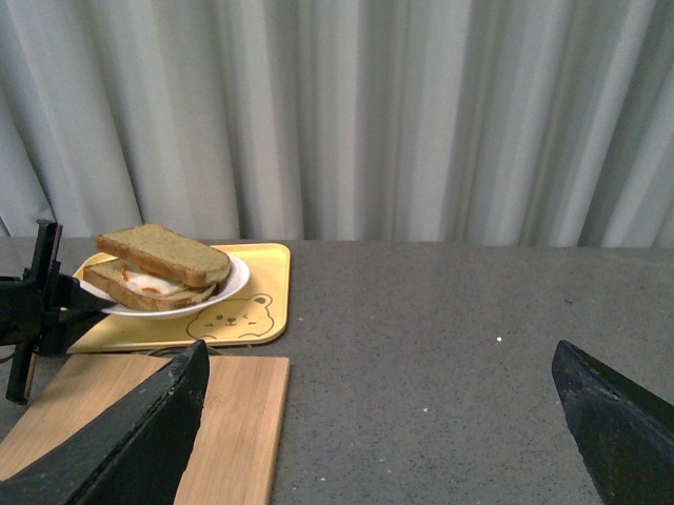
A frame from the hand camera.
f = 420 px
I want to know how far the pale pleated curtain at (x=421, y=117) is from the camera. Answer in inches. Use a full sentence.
From the viewpoint of this photo, the pale pleated curtain at (x=421, y=117) is 24.7in away.
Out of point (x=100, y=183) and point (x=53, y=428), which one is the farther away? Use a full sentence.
Of point (x=100, y=183) and point (x=53, y=428), the camera is farther from point (x=100, y=183).
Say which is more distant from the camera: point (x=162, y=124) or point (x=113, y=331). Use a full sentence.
Given point (x=162, y=124) and point (x=113, y=331), the farther one from the lens is point (x=162, y=124).
